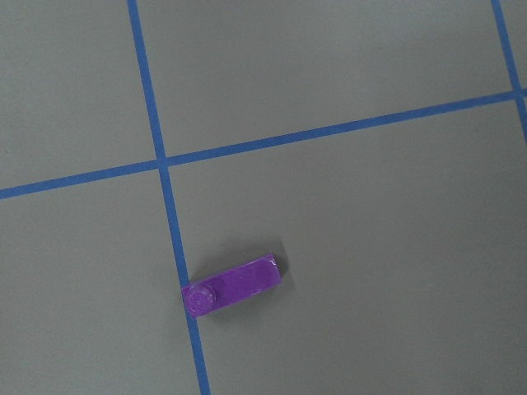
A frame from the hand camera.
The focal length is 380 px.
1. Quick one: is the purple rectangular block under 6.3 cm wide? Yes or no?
yes
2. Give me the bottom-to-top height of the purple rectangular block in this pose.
6 cm
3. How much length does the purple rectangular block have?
10 cm
